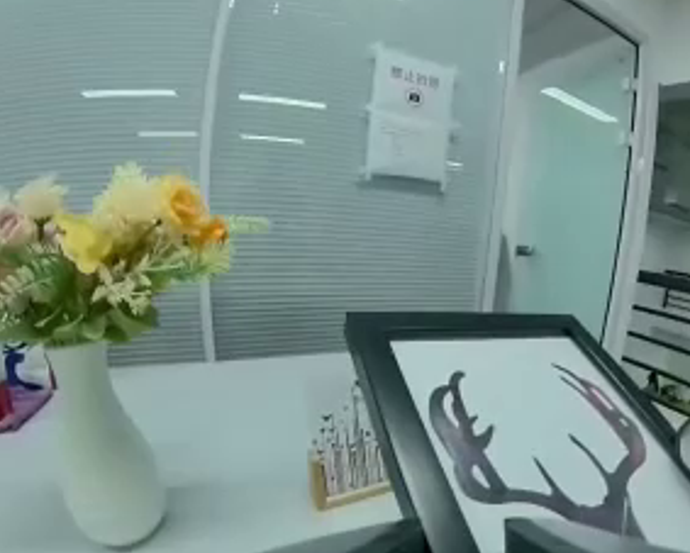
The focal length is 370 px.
Report the depth value at point (574, 45). Use m.
Answer: Its depth is about 1.76 meters.
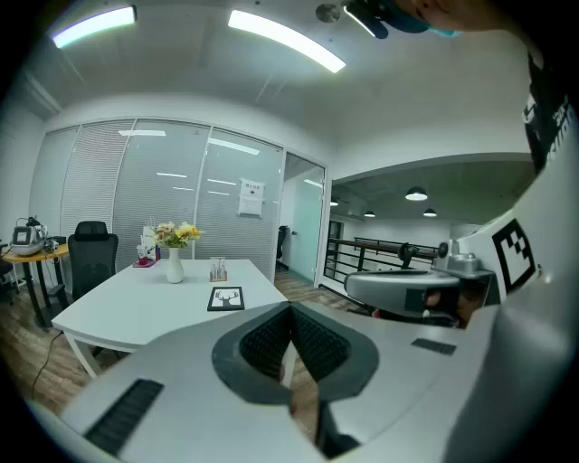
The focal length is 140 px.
Report the depth value at the small stand at (217, 269). Use m.
Answer: Its depth is about 0.75 meters.
